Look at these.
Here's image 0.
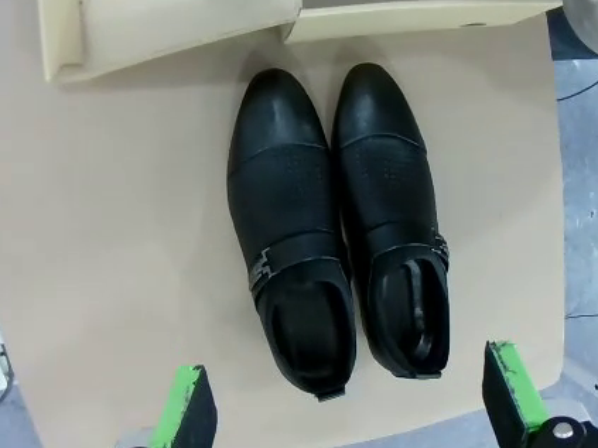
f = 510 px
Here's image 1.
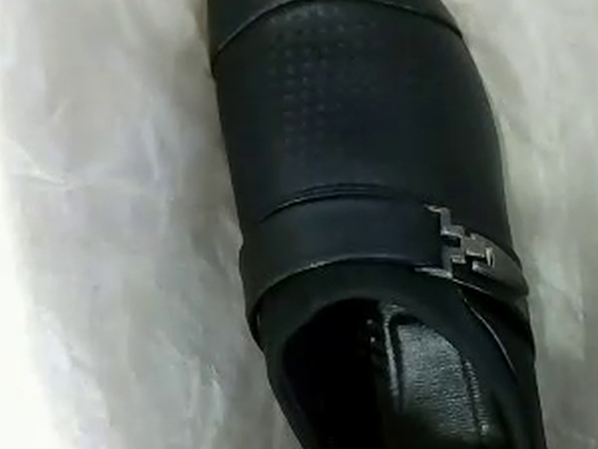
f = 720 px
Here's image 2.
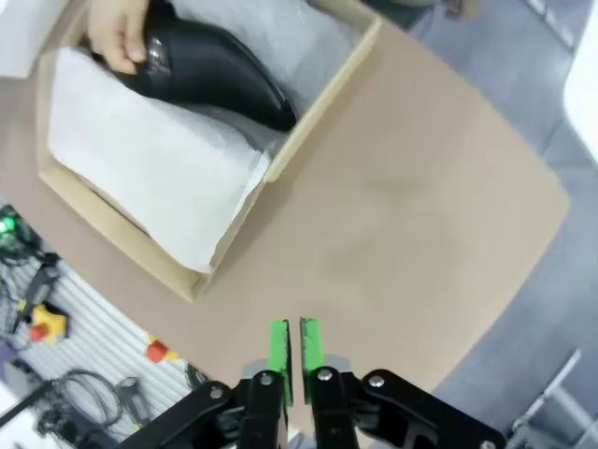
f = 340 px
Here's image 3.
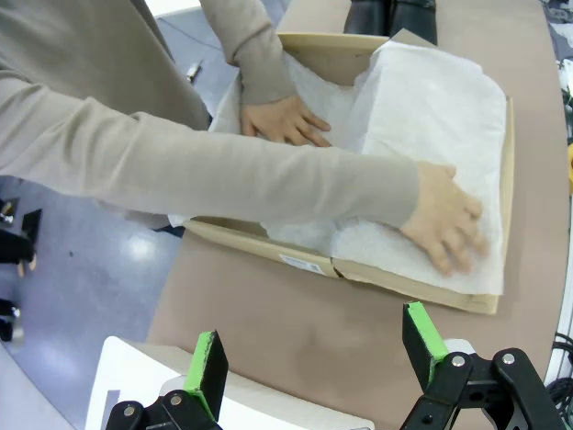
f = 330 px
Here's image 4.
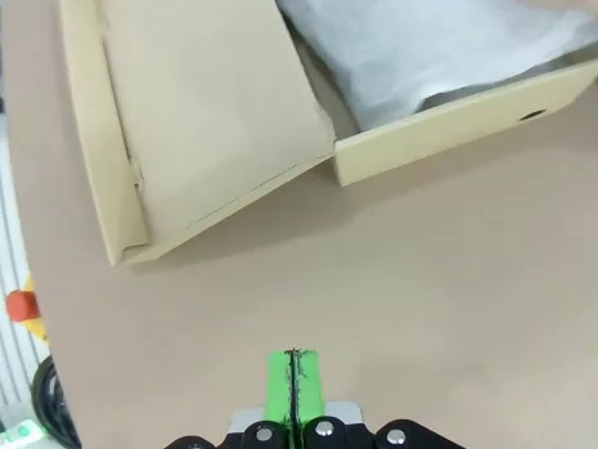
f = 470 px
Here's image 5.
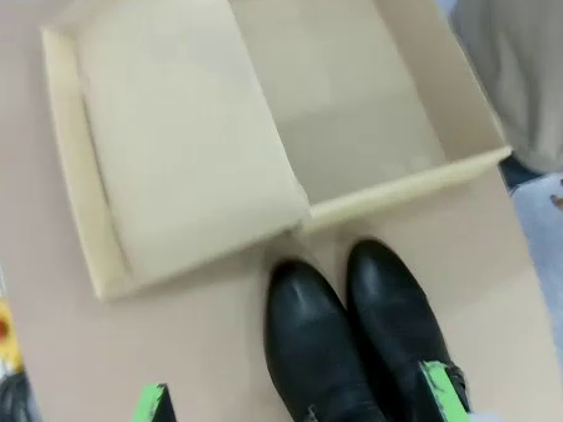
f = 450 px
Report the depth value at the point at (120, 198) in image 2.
Roughly 43.8 centimetres from the viewpoint.
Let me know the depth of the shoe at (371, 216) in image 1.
The depth is 19.4 centimetres.
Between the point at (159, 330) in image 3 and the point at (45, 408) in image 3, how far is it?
It comes to 234.1 centimetres.
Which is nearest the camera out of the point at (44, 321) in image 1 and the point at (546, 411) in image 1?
Going with the point at (44, 321) in image 1.
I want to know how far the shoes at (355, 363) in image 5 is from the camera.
39.4 centimetres or so.
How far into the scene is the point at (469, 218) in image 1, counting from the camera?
Depth: 20.3 centimetres.
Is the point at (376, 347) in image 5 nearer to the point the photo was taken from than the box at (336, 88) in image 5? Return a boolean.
true
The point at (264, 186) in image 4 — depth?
It's 27.5 centimetres away.
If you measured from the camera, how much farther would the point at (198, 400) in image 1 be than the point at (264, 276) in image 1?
Close to 3.0 centimetres.
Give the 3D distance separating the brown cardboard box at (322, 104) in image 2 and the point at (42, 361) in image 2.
The distance is about 96.9 centimetres.
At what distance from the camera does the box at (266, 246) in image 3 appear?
Somewhere near 36.7 centimetres.
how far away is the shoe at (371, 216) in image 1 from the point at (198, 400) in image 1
Best guess: 8.5 centimetres.
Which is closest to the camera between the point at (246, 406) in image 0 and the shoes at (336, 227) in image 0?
The shoes at (336, 227) in image 0 is closer.
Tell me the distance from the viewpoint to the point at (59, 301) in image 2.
It's 66.8 centimetres away.
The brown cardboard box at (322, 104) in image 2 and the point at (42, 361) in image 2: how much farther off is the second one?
Around 37.7 centimetres deeper.
